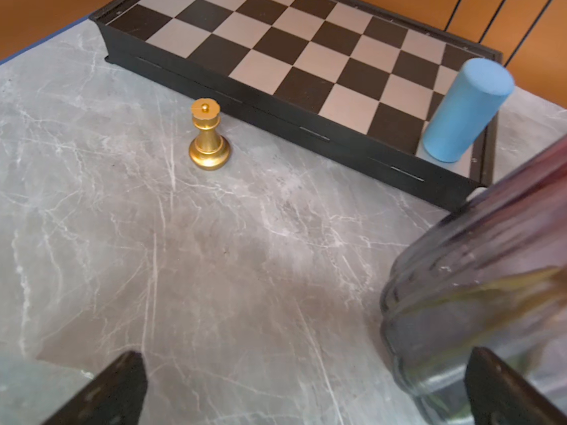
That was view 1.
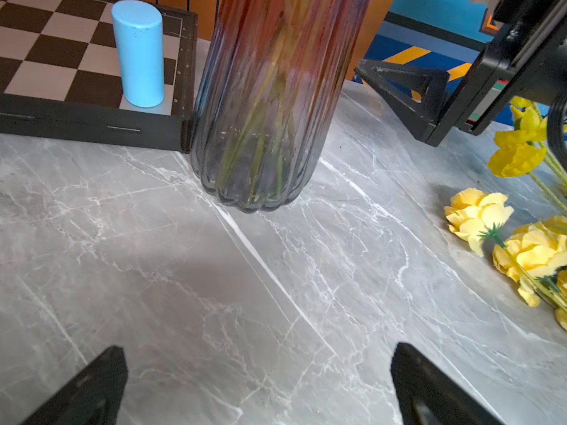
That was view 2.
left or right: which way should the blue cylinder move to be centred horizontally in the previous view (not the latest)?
left

